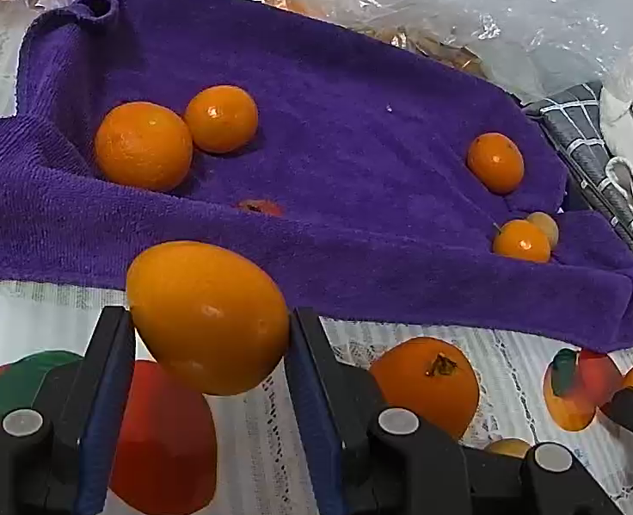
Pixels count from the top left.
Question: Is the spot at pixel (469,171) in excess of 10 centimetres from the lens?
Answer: yep

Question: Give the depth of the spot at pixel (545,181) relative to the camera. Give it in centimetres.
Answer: 34.8 centimetres

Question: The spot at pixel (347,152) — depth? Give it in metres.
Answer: 0.292 metres

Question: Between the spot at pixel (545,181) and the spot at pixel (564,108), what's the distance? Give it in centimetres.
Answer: 14.2 centimetres

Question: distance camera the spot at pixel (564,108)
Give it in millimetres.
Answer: 440 millimetres

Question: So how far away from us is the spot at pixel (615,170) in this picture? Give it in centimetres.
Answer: 40.3 centimetres

